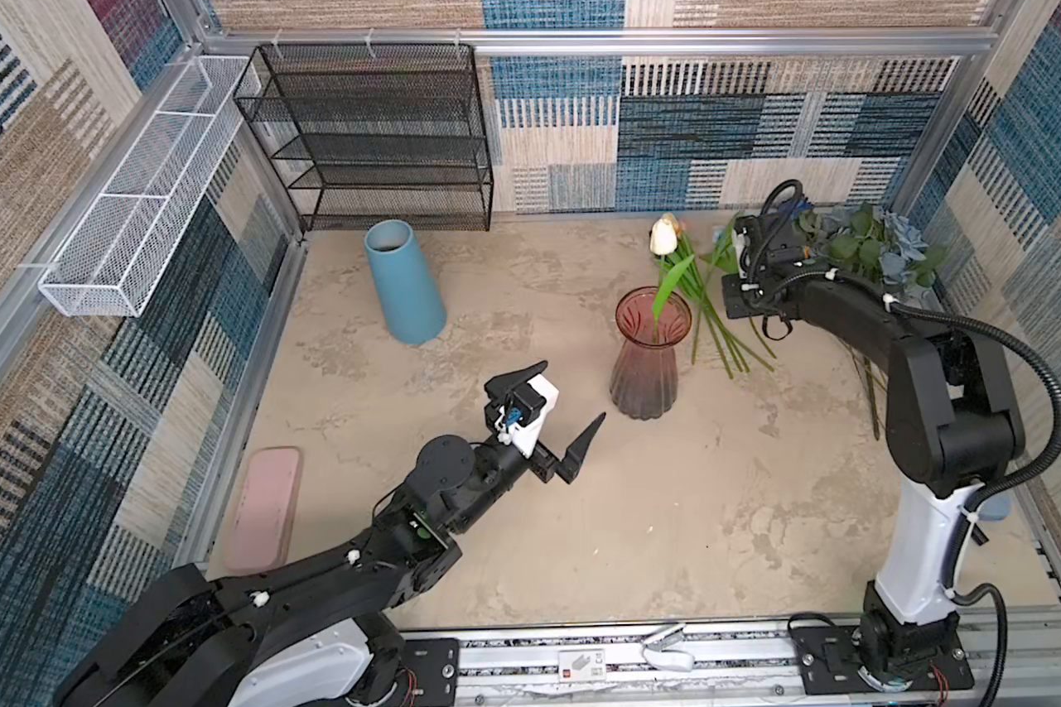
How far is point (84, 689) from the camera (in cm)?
42.3
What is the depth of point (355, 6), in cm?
93.3
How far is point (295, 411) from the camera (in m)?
0.972
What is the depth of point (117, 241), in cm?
73.2
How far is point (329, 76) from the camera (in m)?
1.029
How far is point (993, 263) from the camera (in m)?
1.013
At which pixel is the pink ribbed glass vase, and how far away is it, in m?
(646, 387), 1.022 m
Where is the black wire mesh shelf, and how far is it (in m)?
(360, 134), 1.124 m
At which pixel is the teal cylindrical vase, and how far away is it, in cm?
(410, 301), 97.4 cm
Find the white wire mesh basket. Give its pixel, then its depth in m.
(101, 267), 0.707 m
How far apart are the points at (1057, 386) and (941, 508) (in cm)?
15.8
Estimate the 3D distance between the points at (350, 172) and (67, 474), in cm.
65.2
